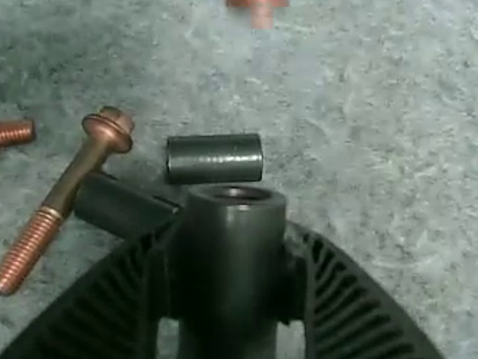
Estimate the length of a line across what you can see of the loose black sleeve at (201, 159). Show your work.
Actual size ≈ 3.5 cm
Endpoints: (166, 161), (263, 157)
Apparent size = sqrt((263 - 166)^2 + (161 - 157)^2) = 97 px
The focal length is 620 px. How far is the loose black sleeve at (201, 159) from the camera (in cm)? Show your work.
Depth = focal length * actual size / apparent size = 620 * 3.5 / 97 = 22.4 cm
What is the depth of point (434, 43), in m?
0.291
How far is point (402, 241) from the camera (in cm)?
21.9
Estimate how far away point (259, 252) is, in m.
0.117
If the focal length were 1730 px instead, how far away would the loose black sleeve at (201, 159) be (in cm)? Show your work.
Depth = focal length * actual size / apparent size = 1730 * 3.5 / 97 = 62.4 cm
